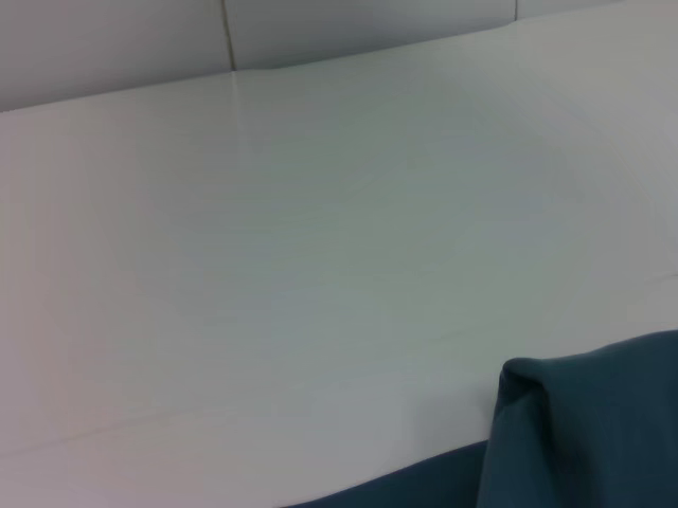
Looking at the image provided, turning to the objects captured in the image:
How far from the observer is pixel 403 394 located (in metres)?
0.320

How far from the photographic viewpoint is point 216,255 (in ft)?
1.490

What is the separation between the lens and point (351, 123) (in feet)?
2.126

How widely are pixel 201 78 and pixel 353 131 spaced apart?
0.289 m

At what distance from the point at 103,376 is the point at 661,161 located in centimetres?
43.3

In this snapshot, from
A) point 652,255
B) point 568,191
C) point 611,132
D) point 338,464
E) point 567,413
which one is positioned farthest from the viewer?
point 611,132

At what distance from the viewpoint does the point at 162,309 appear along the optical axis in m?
0.403

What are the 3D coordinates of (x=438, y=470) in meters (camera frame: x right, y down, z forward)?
(0.045, 0.091, 0.278)

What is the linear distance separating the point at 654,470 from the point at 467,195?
0.942ft

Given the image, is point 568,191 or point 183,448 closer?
point 183,448

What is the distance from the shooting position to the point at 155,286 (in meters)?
0.427

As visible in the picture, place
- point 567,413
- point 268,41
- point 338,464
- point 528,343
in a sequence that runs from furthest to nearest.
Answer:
point 268,41 → point 528,343 → point 338,464 → point 567,413

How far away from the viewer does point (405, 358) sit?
1.121 ft

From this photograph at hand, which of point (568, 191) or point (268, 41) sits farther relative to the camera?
point (268, 41)

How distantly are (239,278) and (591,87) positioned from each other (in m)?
0.444

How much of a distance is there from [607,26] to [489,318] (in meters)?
0.641

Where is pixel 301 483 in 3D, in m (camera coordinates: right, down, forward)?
(-0.013, 0.098, 0.281)

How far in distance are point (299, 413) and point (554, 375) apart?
0.399ft

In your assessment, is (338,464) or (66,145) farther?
(66,145)

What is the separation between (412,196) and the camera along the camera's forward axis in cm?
50.0

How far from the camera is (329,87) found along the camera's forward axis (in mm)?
750

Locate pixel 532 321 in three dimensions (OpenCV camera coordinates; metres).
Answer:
(0.110, 0.035, 0.357)

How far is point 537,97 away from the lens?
2.147ft
